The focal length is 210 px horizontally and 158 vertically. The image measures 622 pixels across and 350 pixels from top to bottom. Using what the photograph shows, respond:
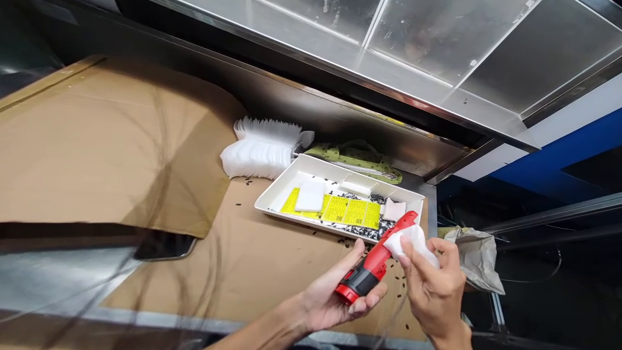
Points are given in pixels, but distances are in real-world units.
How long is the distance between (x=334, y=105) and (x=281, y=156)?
0.220m

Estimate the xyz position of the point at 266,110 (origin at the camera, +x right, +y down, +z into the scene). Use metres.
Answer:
(-0.118, -0.244, 0.653)

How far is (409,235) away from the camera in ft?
0.843

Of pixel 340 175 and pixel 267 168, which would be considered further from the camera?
pixel 340 175

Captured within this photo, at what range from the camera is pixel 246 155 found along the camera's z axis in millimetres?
557

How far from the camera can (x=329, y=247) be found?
0.538 meters

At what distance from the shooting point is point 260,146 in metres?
0.582

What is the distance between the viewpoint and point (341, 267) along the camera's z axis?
0.265m

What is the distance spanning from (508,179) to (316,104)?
747mm

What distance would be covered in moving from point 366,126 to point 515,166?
1.733 ft

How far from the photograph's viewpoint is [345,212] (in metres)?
0.581

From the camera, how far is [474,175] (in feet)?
1.992

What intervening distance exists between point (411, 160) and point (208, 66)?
0.654 metres

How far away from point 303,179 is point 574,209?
35.10 inches

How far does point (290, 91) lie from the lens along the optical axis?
0.575 m

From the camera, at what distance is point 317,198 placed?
58.5 centimetres

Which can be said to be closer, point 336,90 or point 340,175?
point 336,90

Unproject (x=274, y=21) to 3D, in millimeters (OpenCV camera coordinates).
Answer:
(-68, -375, 399)

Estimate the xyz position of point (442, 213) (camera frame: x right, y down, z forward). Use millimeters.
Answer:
(907, 388, 1329)

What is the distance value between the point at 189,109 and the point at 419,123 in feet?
1.713
